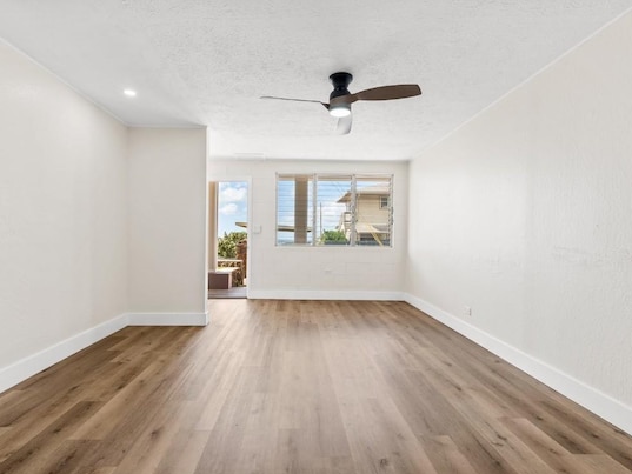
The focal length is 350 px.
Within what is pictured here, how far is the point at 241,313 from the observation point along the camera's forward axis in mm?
5051

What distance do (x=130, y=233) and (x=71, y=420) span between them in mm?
2630

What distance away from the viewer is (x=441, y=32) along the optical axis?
7.71ft

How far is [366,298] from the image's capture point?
6.37 m

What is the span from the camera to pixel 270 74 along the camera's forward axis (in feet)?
9.50

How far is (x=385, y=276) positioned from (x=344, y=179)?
6.41ft

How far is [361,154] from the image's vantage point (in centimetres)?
581

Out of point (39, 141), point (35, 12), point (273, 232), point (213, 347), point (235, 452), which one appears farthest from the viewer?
point (273, 232)

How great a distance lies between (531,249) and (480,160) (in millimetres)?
1272

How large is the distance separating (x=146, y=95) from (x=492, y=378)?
12.9 feet

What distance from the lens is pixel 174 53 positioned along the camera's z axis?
2.56m

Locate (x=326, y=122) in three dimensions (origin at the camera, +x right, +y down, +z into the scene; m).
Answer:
(0.12, -1.35, 4.14)

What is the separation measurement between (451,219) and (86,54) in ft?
13.7

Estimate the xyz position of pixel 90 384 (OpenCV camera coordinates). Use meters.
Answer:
(-1.66, 1.08, 2.48)

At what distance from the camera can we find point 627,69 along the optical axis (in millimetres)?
2160

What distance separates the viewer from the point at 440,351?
3.46m

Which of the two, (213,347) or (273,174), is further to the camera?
(273,174)

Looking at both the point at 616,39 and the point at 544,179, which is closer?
the point at 616,39

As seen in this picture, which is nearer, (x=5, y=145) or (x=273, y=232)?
(x=5, y=145)

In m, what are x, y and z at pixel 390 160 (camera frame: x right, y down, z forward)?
(1.31, -1.36, 6.30)

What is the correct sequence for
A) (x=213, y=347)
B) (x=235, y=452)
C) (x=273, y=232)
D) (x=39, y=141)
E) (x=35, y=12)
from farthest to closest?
(x=273, y=232) > (x=213, y=347) > (x=39, y=141) > (x=35, y=12) > (x=235, y=452)

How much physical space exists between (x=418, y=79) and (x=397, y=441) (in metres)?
2.73

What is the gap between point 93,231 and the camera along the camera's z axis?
11.4ft
